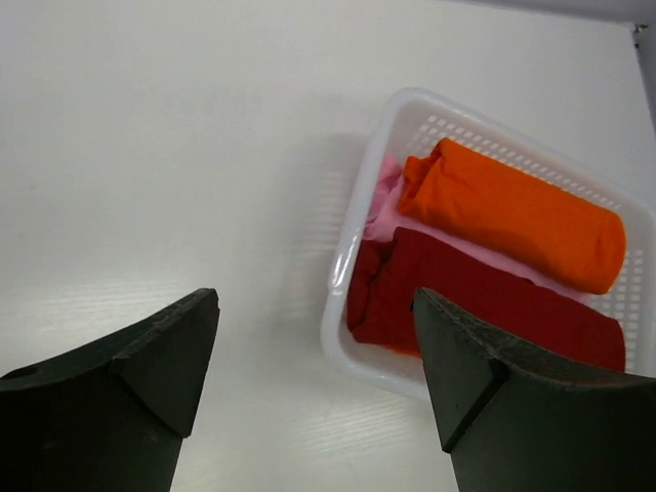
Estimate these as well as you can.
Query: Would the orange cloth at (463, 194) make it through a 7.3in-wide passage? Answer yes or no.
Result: yes
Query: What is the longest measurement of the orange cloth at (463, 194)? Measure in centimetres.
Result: close to 24.3cm
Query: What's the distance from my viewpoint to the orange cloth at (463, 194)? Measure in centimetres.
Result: That's 37.3cm.
